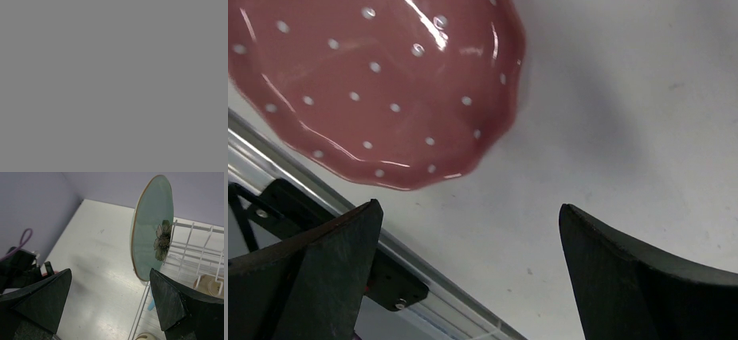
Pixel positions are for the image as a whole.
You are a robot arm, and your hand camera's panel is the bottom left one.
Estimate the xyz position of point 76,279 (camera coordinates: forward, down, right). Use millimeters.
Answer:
(670, 117, -189)

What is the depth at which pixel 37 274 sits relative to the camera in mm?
480

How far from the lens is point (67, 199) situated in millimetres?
822

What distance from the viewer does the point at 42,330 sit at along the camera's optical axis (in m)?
0.09

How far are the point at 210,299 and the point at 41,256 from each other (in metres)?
0.88

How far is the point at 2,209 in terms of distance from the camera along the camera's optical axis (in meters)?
0.58

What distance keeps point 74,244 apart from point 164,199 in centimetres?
58.1

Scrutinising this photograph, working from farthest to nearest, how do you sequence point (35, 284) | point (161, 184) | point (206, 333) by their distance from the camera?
1. point (161, 184)
2. point (35, 284)
3. point (206, 333)

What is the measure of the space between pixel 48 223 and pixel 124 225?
437 mm

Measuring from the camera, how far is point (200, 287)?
15.99 inches

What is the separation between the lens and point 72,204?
86.9 cm

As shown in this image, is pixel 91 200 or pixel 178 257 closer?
pixel 178 257

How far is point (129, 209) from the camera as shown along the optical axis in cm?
72.1

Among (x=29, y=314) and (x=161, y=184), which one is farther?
(x=161, y=184)

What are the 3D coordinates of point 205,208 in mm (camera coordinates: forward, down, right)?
(497, -170, 333)

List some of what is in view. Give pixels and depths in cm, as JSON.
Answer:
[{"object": "flower drawing", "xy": [163, 241], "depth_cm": 33.8}]

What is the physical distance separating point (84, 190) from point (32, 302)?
82.6cm

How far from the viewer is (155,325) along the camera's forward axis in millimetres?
488
